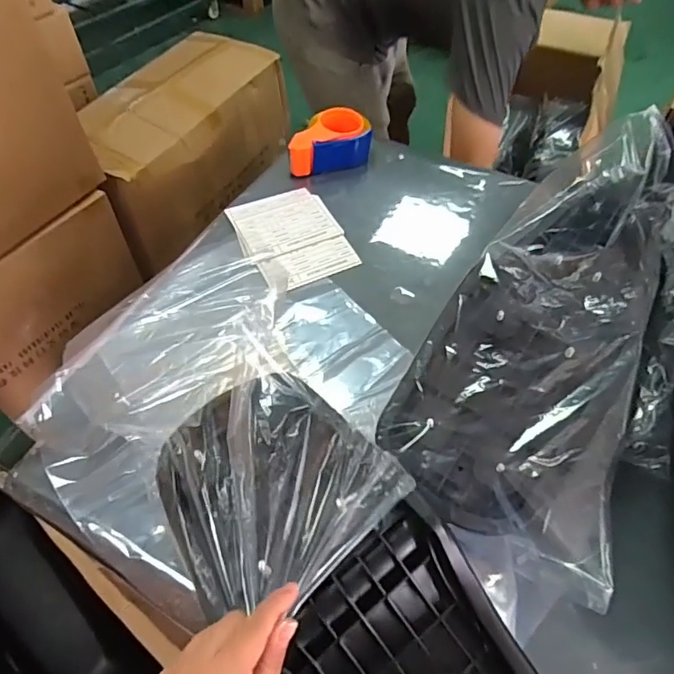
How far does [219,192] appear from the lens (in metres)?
1.558

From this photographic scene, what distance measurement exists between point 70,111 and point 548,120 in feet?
4.602

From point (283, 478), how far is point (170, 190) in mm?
1113

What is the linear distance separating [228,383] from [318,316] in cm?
16.5

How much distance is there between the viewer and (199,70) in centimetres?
143.1

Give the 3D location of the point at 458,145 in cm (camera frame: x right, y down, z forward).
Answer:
(23.7, -37.3, 101.4)

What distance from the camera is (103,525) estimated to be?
1.769 ft

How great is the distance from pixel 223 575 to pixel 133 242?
1.118 m

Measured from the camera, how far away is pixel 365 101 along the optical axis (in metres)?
1.140

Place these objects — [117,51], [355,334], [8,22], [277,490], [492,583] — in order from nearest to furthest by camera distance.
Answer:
[277,490]
[492,583]
[355,334]
[8,22]
[117,51]

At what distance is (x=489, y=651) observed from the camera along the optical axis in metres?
0.412

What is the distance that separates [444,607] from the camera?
431 mm

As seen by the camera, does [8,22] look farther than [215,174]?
No

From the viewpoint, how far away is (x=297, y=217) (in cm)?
80.5

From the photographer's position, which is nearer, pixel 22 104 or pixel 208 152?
pixel 22 104

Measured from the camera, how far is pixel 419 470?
1.721 feet

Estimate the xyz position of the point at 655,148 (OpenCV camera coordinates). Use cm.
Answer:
(39.7, -23.5, 65.0)

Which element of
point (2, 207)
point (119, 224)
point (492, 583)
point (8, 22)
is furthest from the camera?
point (119, 224)

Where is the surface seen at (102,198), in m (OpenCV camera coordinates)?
(-0.551, -0.326, 1.225)

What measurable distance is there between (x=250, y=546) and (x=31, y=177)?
3.163 ft

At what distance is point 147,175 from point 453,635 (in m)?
1.220

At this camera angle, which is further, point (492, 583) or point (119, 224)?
point (119, 224)

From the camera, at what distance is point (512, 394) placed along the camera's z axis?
53.3 centimetres
